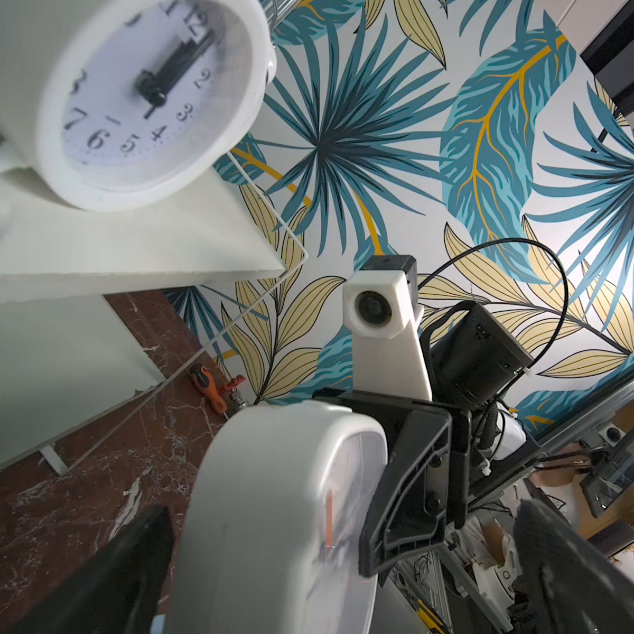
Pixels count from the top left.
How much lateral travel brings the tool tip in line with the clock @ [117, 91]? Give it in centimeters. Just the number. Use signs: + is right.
-7.2
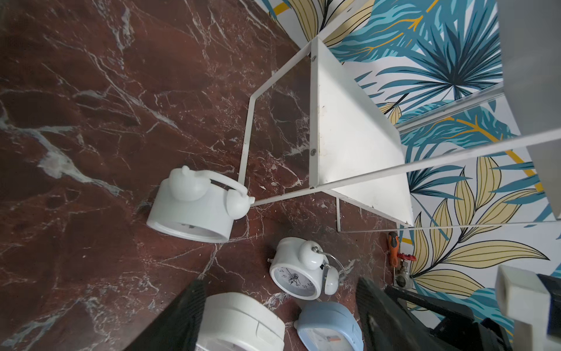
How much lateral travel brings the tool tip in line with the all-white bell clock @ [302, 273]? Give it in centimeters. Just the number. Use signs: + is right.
3.1
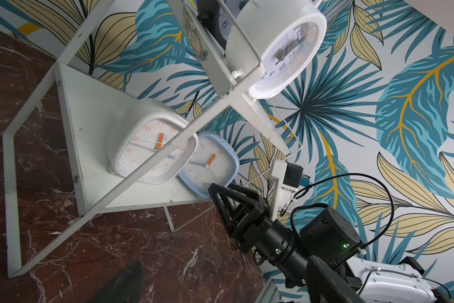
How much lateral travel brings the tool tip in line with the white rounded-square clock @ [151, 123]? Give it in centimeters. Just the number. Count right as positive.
-7.9
